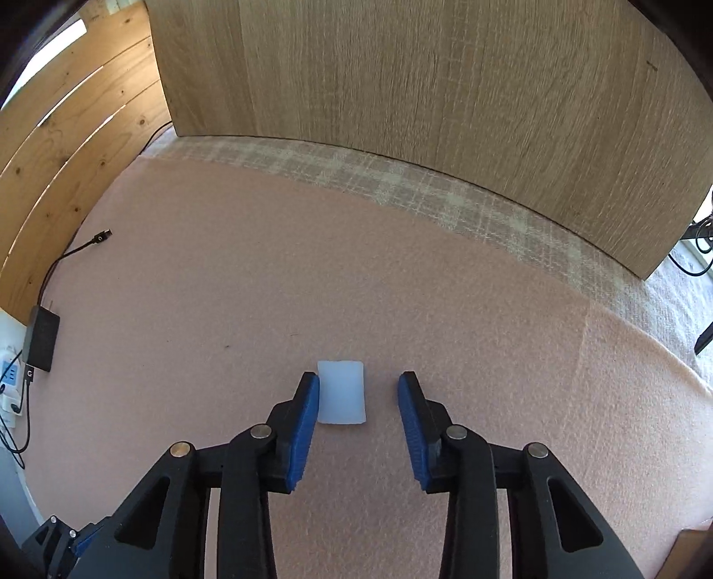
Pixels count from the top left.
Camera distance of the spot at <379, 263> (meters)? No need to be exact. 0.16 meters
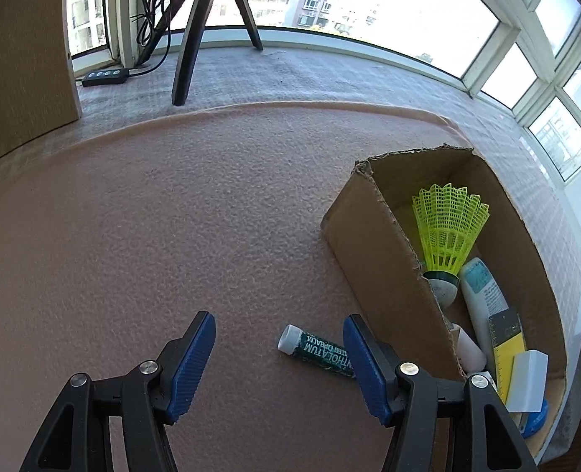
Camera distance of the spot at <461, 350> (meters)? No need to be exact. 0.13 meters
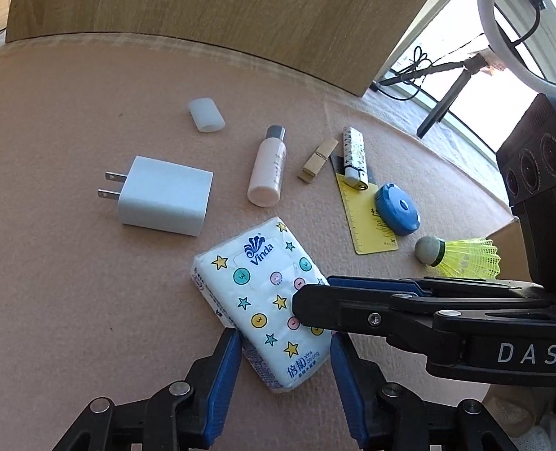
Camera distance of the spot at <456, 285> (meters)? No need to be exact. 0.12 meters
